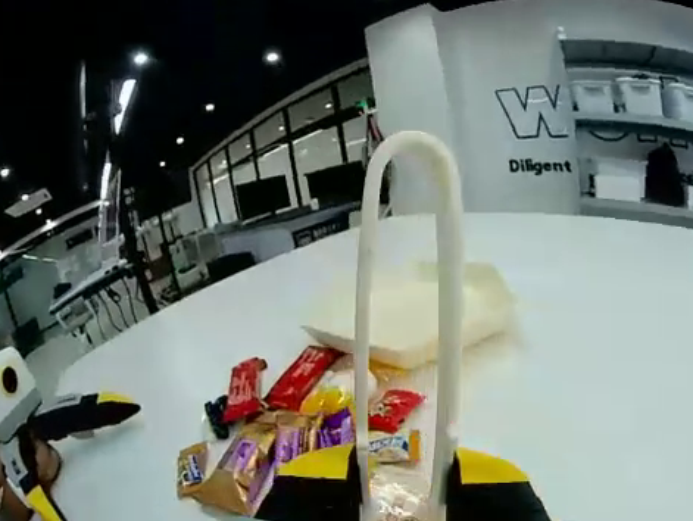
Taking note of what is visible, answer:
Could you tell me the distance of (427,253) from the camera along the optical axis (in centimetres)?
56.6

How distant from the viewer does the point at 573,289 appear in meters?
0.303

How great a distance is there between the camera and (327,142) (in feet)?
12.723

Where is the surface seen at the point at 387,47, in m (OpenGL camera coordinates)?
(0.271, 1.969, -2.349)

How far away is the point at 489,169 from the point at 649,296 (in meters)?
2.422

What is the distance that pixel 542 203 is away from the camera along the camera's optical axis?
2148 mm

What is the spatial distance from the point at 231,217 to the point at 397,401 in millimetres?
5685

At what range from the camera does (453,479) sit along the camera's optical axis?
72 millimetres

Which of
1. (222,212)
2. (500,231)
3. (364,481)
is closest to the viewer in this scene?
(364,481)

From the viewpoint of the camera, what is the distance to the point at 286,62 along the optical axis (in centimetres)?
345.3

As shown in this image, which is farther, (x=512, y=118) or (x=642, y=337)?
(x=512, y=118)

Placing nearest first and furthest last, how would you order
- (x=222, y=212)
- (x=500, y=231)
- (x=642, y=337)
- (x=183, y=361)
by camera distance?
(x=642, y=337) < (x=183, y=361) < (x=500, y=231) < (x=222, y=212)

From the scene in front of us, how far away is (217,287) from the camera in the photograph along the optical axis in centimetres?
67.1

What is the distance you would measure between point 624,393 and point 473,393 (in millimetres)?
114

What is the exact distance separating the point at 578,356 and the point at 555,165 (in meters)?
2.455

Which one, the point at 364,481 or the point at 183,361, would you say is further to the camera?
the point at 183,361

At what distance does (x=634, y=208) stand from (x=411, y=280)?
1863 mm

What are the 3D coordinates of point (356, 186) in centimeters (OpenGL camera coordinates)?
(8.8, 75.2, -308.7)

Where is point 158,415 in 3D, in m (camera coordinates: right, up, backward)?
(-0.189, -0.136, -0.232)

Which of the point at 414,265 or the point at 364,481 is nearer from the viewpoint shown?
the point at 364,481

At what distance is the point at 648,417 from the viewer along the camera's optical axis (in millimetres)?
104

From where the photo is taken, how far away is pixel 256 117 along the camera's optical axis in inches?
180.52

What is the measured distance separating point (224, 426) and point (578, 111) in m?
2.190
